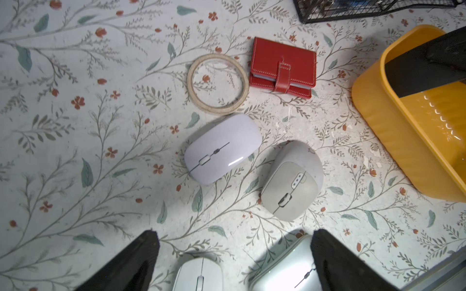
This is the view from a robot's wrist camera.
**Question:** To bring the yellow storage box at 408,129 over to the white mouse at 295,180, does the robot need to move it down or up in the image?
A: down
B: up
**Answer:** A

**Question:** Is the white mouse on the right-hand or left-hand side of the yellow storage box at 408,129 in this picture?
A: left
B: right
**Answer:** A

